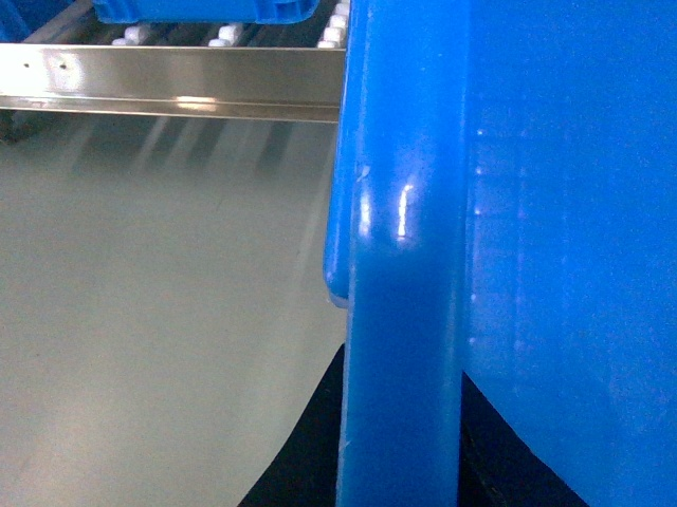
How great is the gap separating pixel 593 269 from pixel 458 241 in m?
0.179

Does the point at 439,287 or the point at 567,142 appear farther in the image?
the point at 567,142

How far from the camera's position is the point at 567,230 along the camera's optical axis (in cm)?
21.3

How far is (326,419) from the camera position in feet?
0.229

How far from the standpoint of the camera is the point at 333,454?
0.069 m

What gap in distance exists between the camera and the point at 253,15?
1.777 feet

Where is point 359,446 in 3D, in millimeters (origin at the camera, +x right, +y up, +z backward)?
(2, -26, -60)

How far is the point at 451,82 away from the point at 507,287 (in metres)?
0.160

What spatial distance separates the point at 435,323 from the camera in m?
0.063

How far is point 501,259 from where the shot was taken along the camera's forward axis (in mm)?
213

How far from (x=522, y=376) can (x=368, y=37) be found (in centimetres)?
17.9

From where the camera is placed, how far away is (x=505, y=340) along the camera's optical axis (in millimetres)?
207

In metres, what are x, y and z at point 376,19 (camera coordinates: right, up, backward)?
(0.005, 0.041, -0.071)

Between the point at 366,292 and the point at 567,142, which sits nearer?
the point at 366,292

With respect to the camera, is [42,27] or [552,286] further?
[42,27]

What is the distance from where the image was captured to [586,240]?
212 mm

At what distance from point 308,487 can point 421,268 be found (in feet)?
0.120
